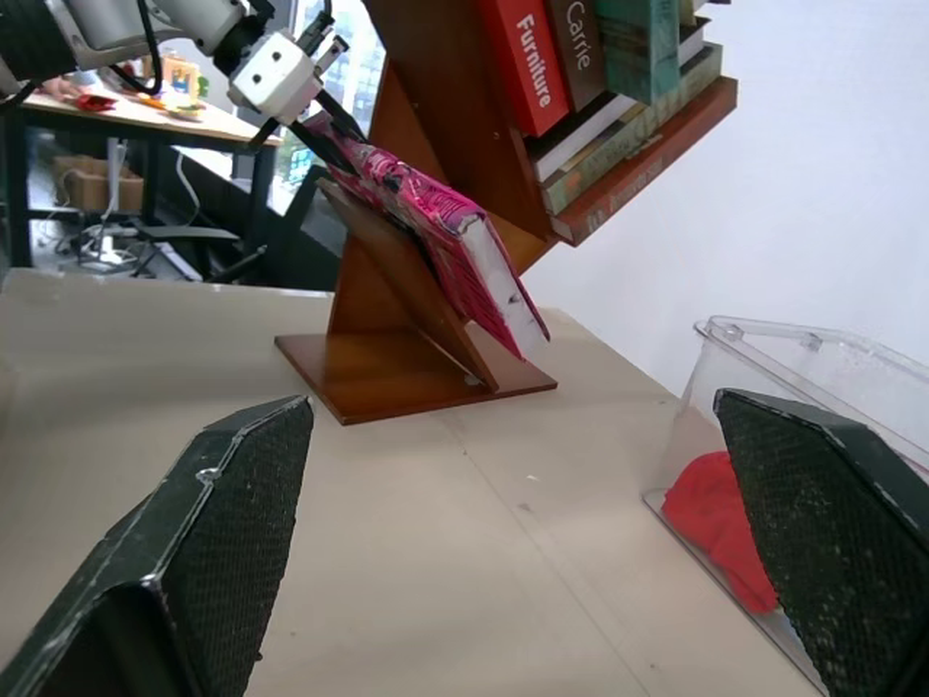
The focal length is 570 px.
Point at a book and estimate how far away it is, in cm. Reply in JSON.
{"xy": [437, 218], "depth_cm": 36.1}
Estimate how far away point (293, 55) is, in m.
0.38
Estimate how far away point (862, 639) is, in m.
0.07
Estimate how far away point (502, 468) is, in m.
0.50
